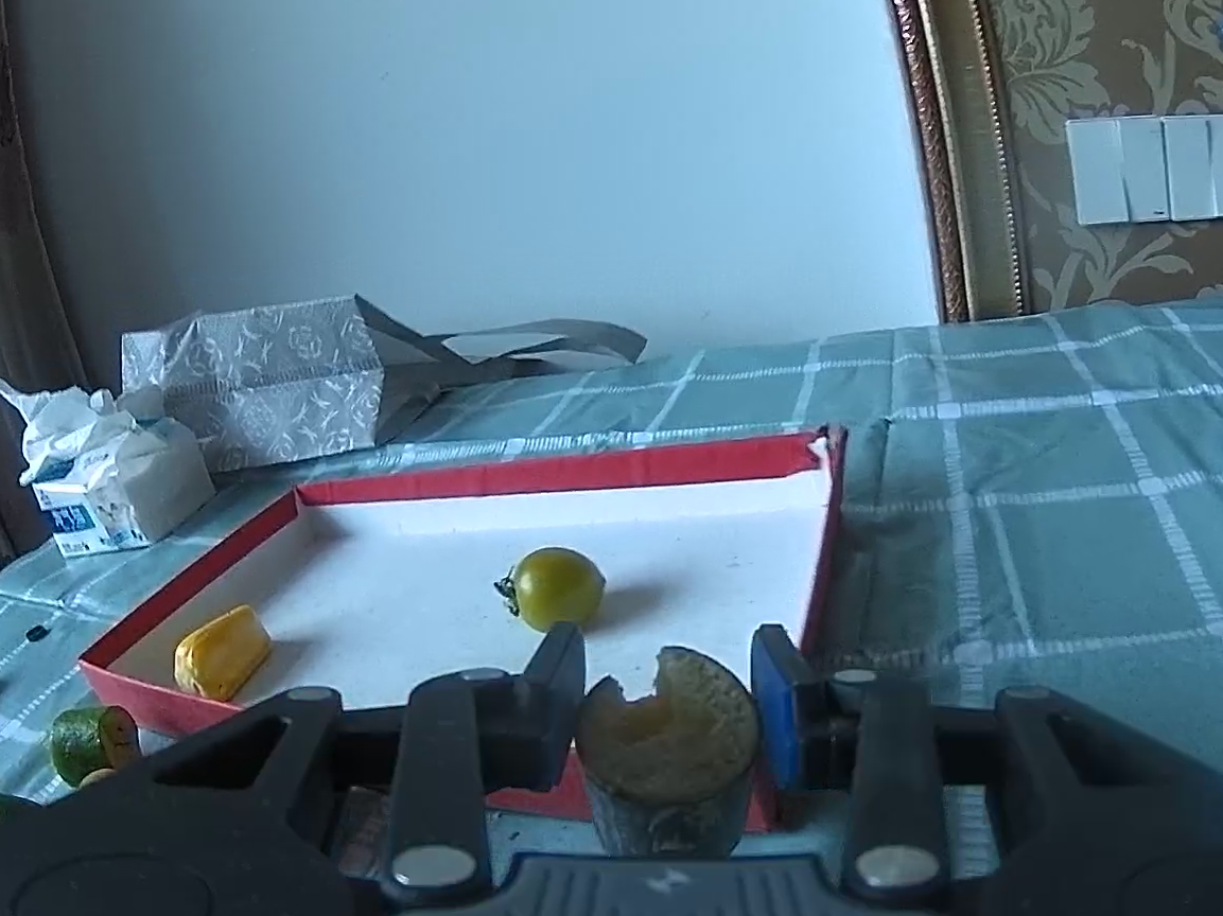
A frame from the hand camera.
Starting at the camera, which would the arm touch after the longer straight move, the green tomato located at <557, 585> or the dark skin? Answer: the green tomato
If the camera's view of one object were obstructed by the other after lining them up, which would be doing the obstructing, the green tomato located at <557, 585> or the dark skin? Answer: the dark skin
